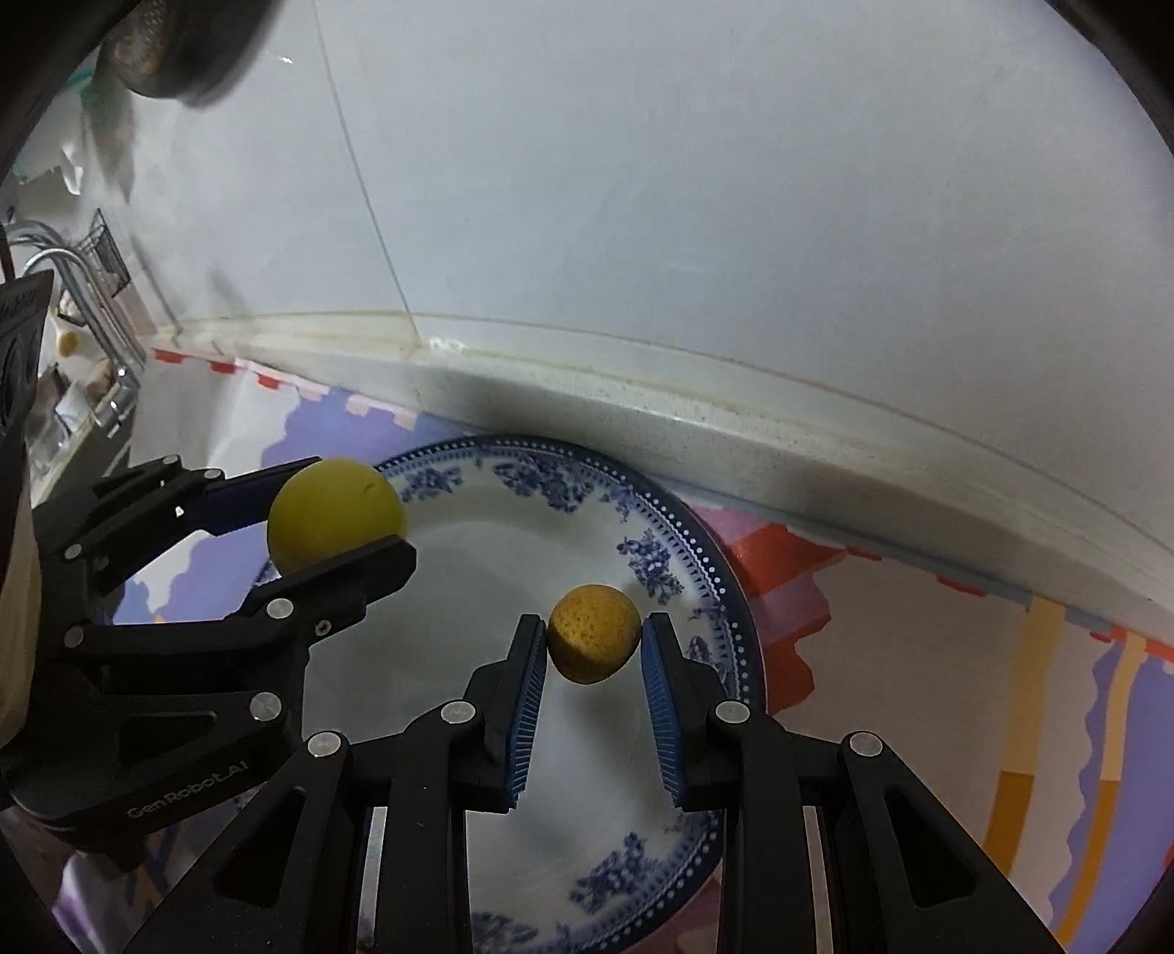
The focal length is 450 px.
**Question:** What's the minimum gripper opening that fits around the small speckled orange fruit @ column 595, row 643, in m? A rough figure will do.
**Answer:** 0.03 m

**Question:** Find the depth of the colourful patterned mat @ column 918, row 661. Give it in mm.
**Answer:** 129 mm

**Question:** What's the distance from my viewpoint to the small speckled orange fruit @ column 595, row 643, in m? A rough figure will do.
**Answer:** 0.11 m

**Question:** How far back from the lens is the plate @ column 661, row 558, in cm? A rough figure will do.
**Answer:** 16 cm

